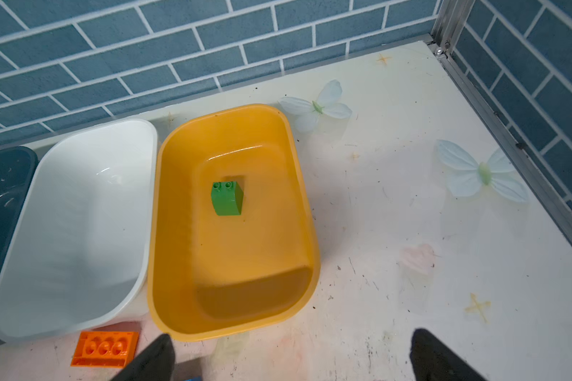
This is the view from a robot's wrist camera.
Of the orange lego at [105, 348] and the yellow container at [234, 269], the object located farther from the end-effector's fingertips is the orange lego.
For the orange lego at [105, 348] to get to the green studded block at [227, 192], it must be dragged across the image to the right.
